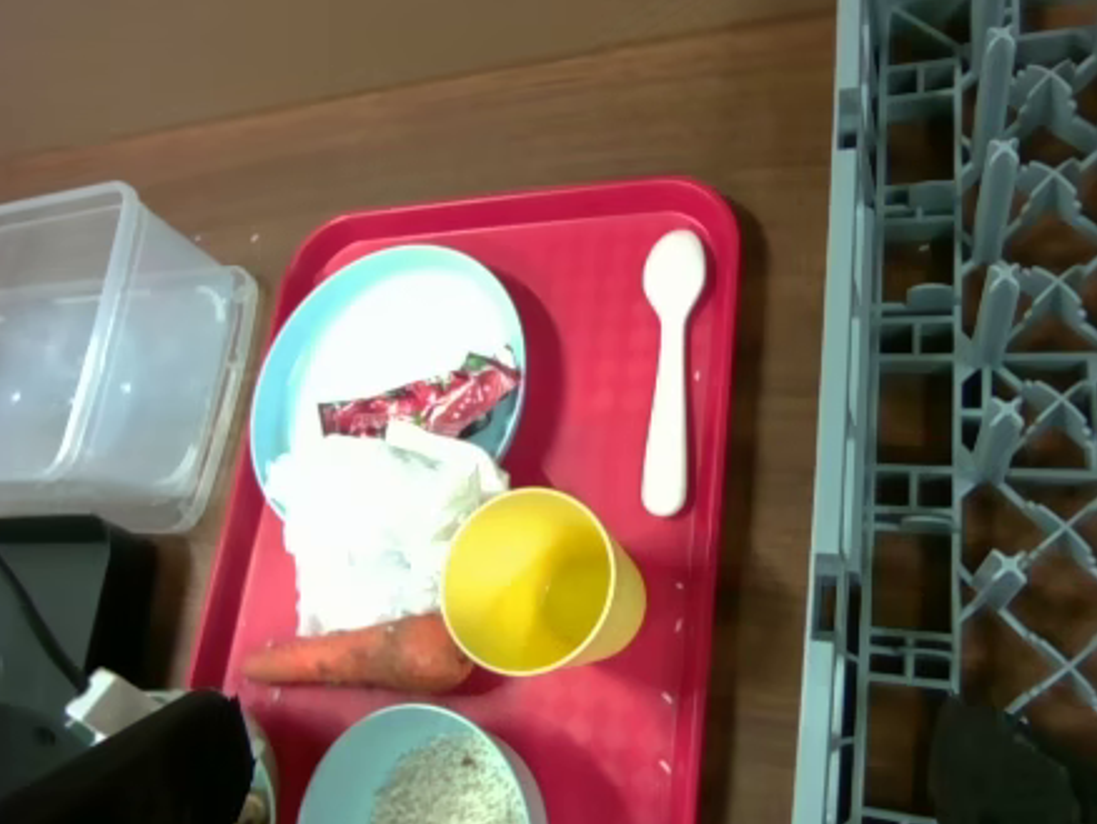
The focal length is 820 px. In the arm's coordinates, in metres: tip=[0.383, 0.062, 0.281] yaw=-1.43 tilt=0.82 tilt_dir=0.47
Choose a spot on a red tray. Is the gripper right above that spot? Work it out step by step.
Red tray: at (599, 722)
Going straight down, the gripper lands at: (804, 722)
Gap right in the picture ≈ -0.094 m
Gap up in the picture ≈ 0.000 m
Picture right, in the arm's axes = (cos(yaw), sin(yaw)) = (cos(-1.43), sin(-1.43)) = (0.140, -0.990)
Picture up, in the arm's axes = (-sin(yaw), cos(yaw)) = (0.990, 0.140)
Move = gap right × picture right + gap up × picture up = -0.094 × (0.140, -0.990) + 0.000 × (0.990, 0.140) = (-0.013, 0.093) m
Target = tip + move = (0.383, 0.062) + (-0.013, 0.093) = (0.370, 0.155) m
Length of the move = √((-0.013)² + 0.093²) = 0.094 m
Lined up (within 0.02 m)? 0.094 ≥ 0.02, so no
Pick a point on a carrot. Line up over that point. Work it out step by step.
Carrot: at (404, 657)
Going straight down, the gripper lands at: (804, 722)
Gap right in the picture ≈ -0.181 m
Gap up in the picture ≈ 0.028 m
Picture right, in the arm's axes = (cos(yaw), sin(yaw)) = (cos(-1.43), sin(-1.43)) = (0.140, -0.990)
Picture up, in the arm's axes = (-sin(yaw), cos(yaw)) = (0.990, 0.140)
Move = gap right × picture right + gap up × picture up = -0.181 × (0.140, -0.990) + 0.028 × (0.990, 0.140) = (0.002, 0.183) m
Target = tip + move = (0.383, 0.062) + (0.002, 0.183) = (0.385, 0.245) m
Length of the move = √(0.002² + 0.183²) = 0.183 m
Already lined up (within 0.02 m)? 0.183 ≥ 0.02, so no
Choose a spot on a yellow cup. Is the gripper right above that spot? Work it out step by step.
Yellow cup: at (544, 594)
Going straight down, the gripper lands at: (804, 722)
Gap right in the picture ≈ -0.117 m
Gap up in the picture ≈ 0.058 m
Picture right, in the arm's axes = (cos(yaw), sin(yaw)) = (cos(-1.43), sin(-1.43)) = (0.140, -0.990)
Picture up, in the arm's axes = (-sin(yaw), cos(yaw)) = (0.990, 0.140)
Move = gap right × picture right + gap up × picture up = -0.117 × (0.140, -0.990) + 0.058 × (0.990, 0.140) = (0.041, 0.124) m
Target = tip + move = (0.383, 0.062) + (0.041, 0.124) = (0.424, 0.186) m
Length of the move = √(0.041² + 0.124²) = 0.131 m
Lined up (within 0.02 m)? 0.131 ≥ 0.02, so no
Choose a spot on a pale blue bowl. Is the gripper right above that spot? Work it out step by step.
Pale blue bowl: at (381, 274)
Going straight down, the gripper lands at: (804, 722)
Gap right in the picture ≈ -0.235 m
Gap up in the picture ≈ 0.261 m
Picture right, in the arm's axes = (cos(yaw), sin(yaw)) = (cos(-1.43), sin(-1.43)) = (0.140, -0.990)
Picture up, in the arm's axes = (-sin(yaw), cos(yaw)) = (0.990, 0.140)
Move = gap right × picture right + gap up × picture up = -0.235 × (0.140, -0.990) + 0.261 × (0.990, 0.140) = (0.225, 0.269) m
Target = tip + move = (0.383, 0.062) + (0.225, 0.269) = (0.608, 0.331) m
Length of the move = √(0.225² + 0.269²) = 0.351 m
Lined up (within 0.02 m)? 0.351 ≥ 0.02, so no
